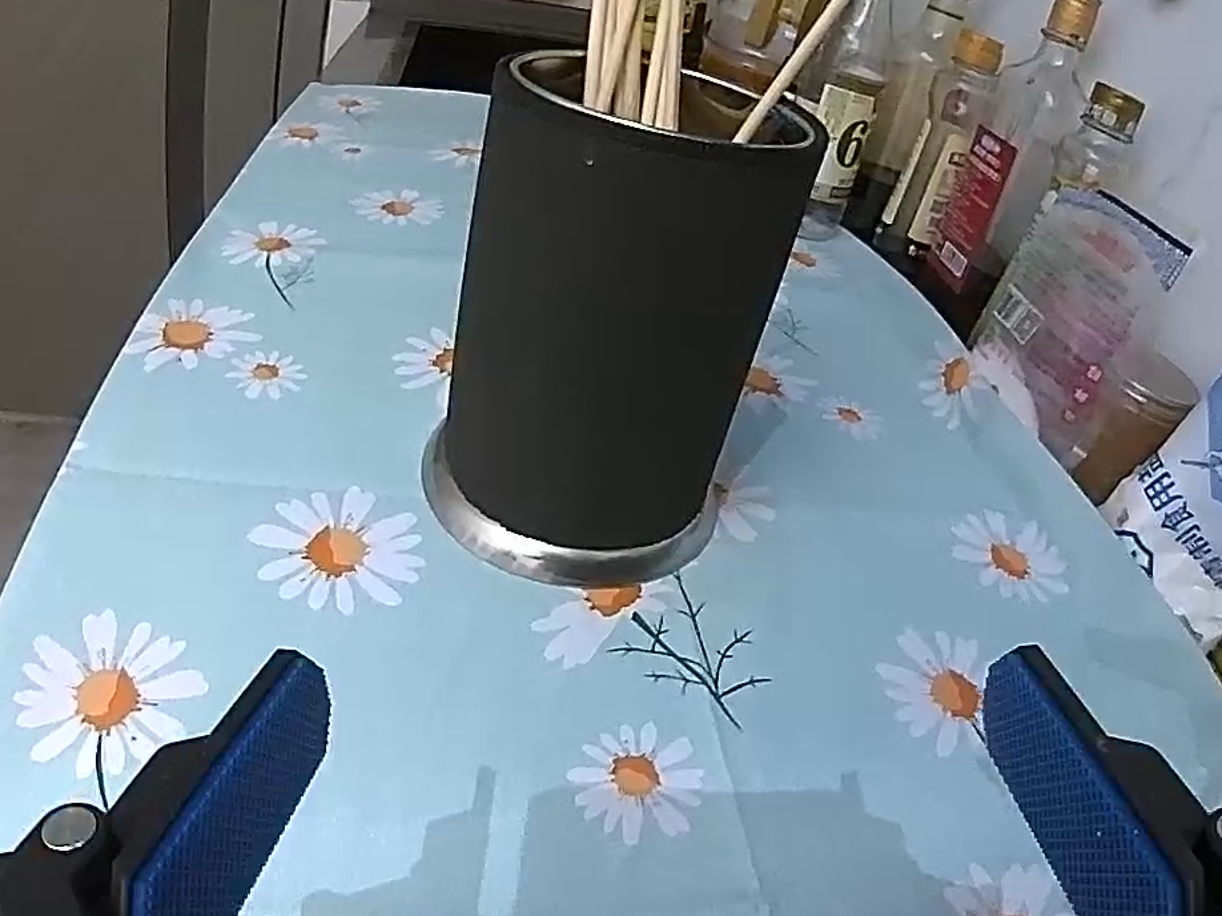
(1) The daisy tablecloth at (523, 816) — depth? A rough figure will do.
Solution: 21 cm
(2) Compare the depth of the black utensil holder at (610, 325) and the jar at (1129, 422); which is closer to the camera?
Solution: the black utensil holder
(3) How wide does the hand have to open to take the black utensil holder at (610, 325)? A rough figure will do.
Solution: 10 cm
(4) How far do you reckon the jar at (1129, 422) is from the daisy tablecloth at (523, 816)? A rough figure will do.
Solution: 33 cm
